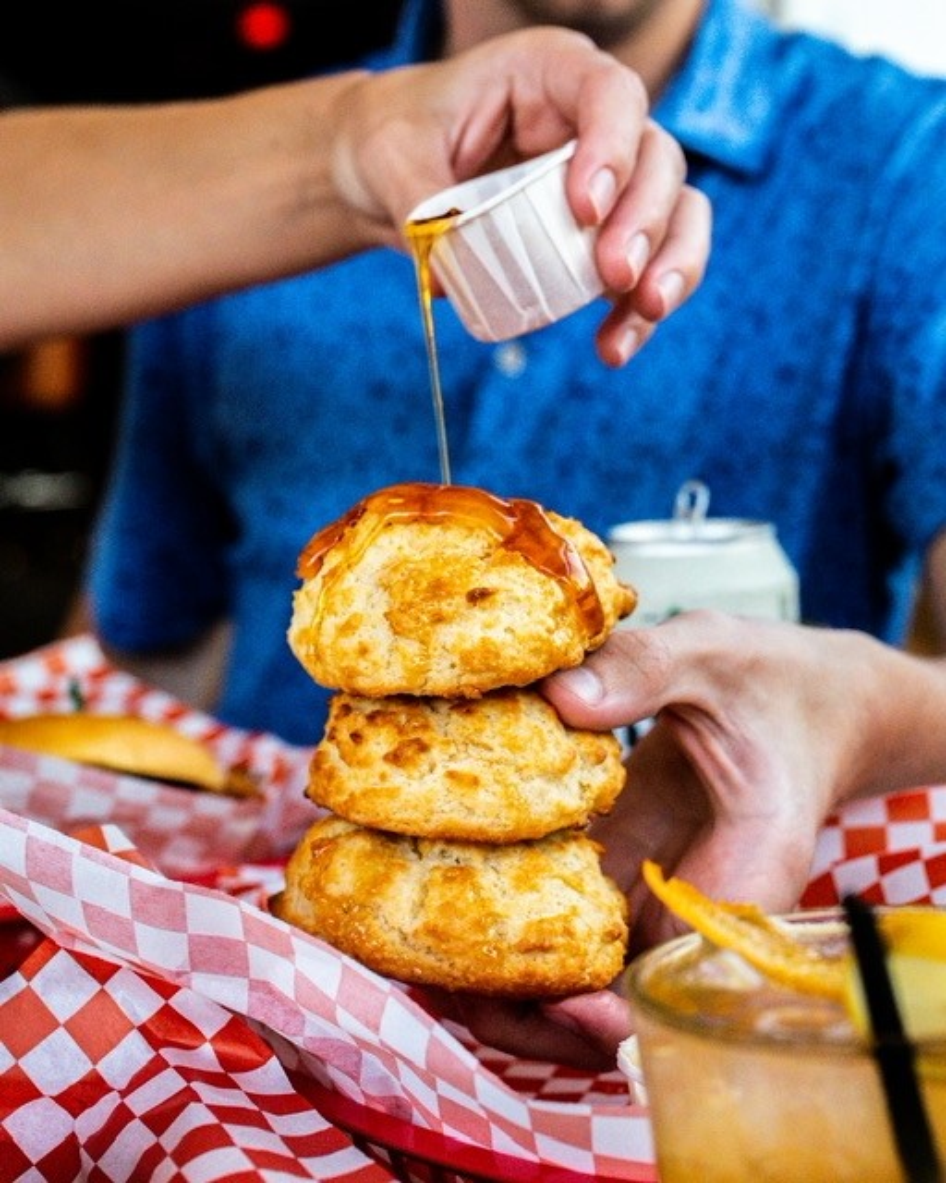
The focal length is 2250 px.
**Question:** Which is larger when measured along its greatest length, the top biscuit near column 451, row 594 or the stack of biscuit near column 459, row 743?
**Answer:** The stack of biscuit

**Question:** Planning a pinch grasp: is the stack of biscuit near column 459, row 743 narrower than the 10cm finger gap? Answer yes or no.
**Answer:** Yes

**Question:** Distance from camera: which is greater, the top biscuit near column 451, row 594 or the orange slice garnish near column 751, row 938?
**Answer:** The top biscuit

**Question:** Which is nearer to us in this shot, the silver soda can or the stack of biscuit near column 459, row 743?
**Answer:** The stack of biscuit

